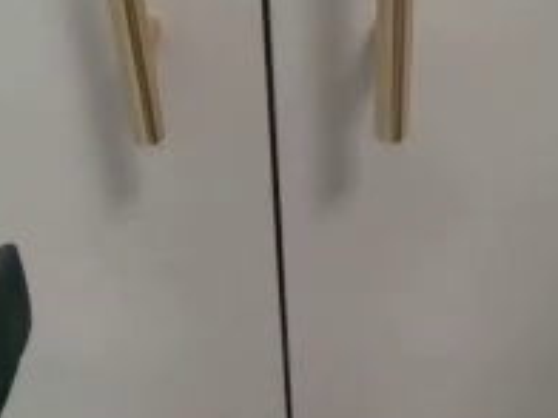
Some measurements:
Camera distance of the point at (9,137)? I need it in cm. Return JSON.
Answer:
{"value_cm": 35.1}
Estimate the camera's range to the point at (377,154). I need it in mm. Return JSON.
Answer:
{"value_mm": 354}
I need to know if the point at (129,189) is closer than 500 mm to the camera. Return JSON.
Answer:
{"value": true}
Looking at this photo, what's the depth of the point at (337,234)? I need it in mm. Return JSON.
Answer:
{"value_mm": 379}
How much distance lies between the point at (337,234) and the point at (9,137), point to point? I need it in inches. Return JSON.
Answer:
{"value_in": 5.2}
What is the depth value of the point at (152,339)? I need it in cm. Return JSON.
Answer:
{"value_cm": 42.0}
